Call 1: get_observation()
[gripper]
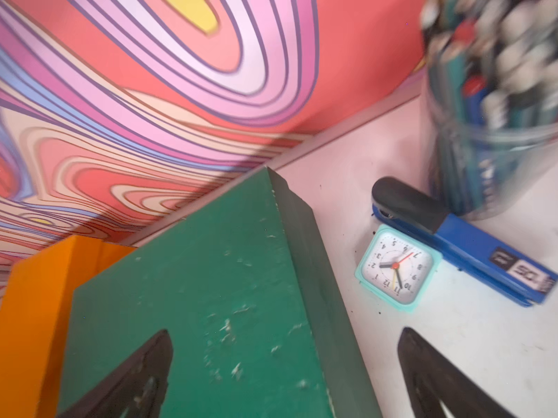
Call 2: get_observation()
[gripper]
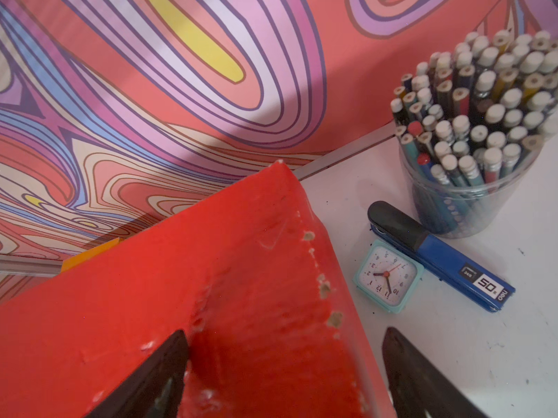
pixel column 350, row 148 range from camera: 382 millimeters
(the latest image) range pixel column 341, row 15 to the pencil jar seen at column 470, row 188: 203 millimeters
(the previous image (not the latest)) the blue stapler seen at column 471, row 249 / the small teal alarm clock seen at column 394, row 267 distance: 62 millimeters
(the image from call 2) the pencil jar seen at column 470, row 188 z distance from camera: 147 millimeters
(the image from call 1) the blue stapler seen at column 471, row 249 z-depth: 183 millimeters
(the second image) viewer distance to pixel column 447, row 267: 227 millimeters
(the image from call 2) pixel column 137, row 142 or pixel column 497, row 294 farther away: pixel column 137, row 142
